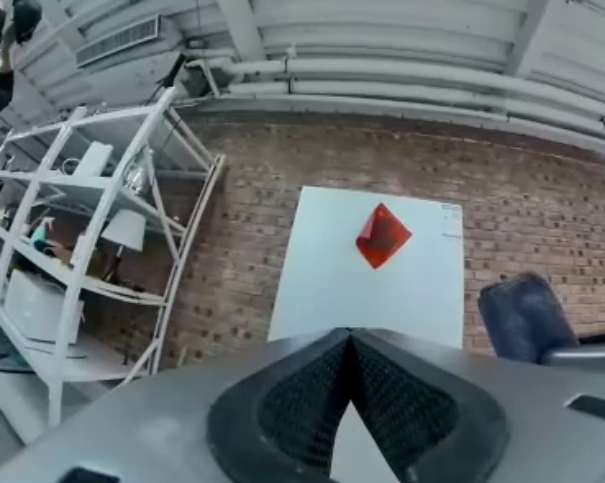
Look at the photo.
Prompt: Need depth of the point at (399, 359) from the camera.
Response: Somewhere near 8.0 centimetres.

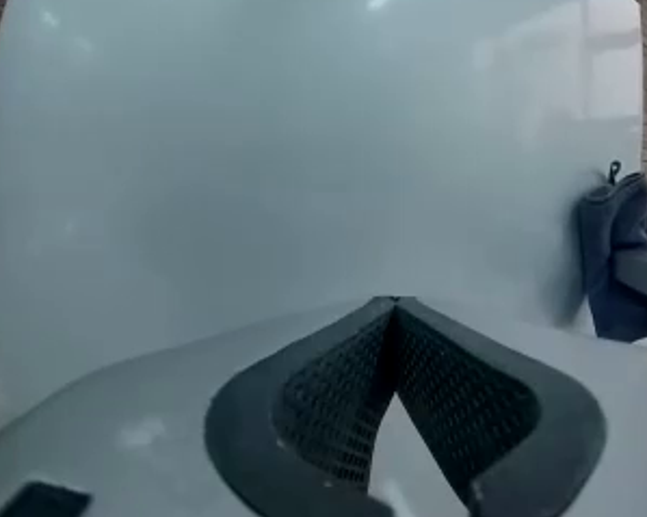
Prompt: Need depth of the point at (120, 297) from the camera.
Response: Somewhere near 16.2 centimetres.

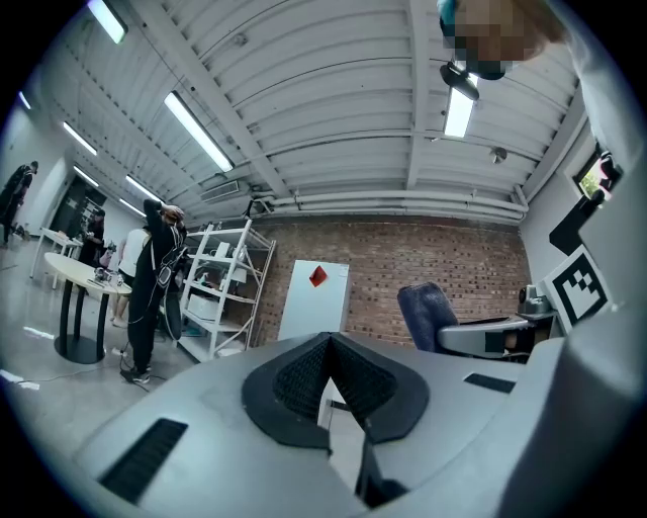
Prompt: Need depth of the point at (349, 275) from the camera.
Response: Somewhere near 139.2 centimetres.

